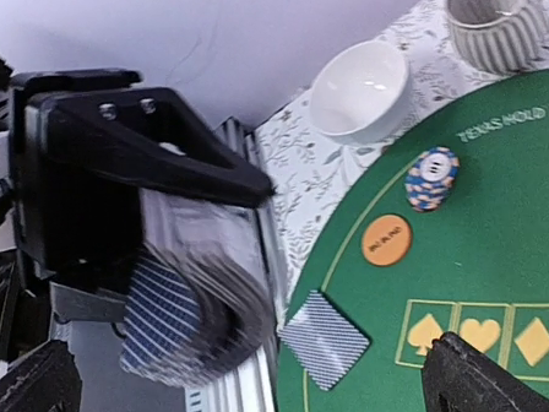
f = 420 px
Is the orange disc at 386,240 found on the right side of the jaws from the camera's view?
Yep.

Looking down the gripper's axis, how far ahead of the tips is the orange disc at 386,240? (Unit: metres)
0.231 metres ahead.

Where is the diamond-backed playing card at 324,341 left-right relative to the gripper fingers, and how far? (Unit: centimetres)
7.1 centimetres to the right.

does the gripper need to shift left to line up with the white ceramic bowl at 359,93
Nope.

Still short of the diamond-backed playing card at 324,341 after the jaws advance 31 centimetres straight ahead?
Nope.

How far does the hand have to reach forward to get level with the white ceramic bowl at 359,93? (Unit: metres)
Approximately 0.365 metres.

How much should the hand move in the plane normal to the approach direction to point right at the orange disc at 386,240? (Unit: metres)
To line the gripper up with the orange disc at 386,240 in its own frame, it should move 0.128 metres to the right and 0.140 metres down.

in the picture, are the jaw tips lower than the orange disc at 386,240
Yep.

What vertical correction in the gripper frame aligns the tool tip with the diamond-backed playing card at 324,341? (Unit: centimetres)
Shift 22.0 centimetres down.

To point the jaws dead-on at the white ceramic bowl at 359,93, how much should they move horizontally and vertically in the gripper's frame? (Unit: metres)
The gripper should go 0.124 metres to the right and 0.043 metres down.

